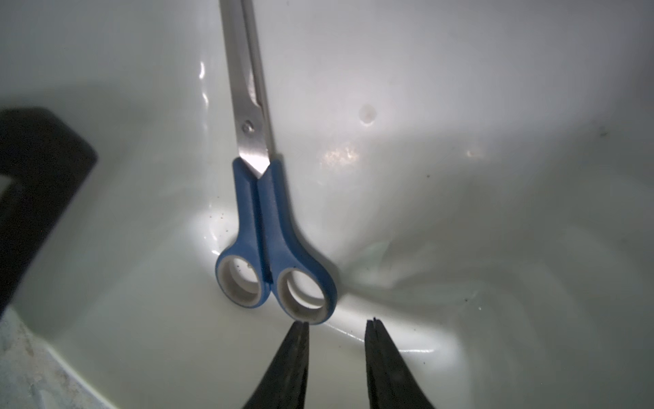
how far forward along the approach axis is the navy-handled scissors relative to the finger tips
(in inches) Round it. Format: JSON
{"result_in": 1}

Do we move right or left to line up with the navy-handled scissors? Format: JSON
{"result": "left"}

